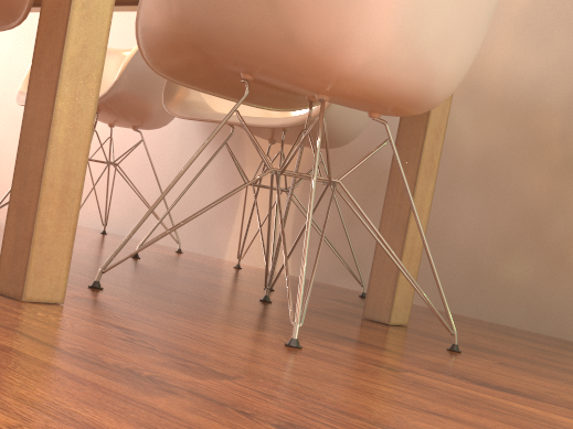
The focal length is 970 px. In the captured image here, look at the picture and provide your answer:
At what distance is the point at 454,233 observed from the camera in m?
2.94

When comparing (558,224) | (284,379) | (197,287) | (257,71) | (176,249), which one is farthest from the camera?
(176,249)

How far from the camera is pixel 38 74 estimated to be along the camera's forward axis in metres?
1.44

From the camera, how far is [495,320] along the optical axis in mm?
2817

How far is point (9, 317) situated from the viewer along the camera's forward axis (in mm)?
1244

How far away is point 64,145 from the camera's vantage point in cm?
143

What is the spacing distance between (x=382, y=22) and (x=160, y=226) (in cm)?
234

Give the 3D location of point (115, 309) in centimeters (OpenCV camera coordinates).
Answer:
(-27, 15, 153)

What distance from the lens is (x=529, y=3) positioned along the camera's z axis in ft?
9.45

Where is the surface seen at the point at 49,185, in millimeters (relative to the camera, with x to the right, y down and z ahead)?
(-347, -42, 1417)

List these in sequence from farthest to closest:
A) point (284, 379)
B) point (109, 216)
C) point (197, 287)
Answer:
point (109, 216) → point (197, 287) → point (284, 379)

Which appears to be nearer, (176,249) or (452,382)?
(452,382)

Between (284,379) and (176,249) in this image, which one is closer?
(284,379)

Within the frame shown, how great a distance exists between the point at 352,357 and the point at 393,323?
680 mm

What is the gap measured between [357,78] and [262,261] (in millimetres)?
1864

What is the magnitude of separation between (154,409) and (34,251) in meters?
0.62

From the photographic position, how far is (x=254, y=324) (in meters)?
1.67

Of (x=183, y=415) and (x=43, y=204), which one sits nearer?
(x=183, y=415)

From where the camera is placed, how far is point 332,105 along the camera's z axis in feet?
8.25

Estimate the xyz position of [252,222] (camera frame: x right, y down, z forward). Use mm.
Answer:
(-123, 29, 3477)

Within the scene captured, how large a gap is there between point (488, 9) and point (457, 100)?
4.22ft

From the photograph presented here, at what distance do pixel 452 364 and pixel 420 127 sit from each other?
677 millimetres

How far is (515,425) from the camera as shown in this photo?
3.74 ft
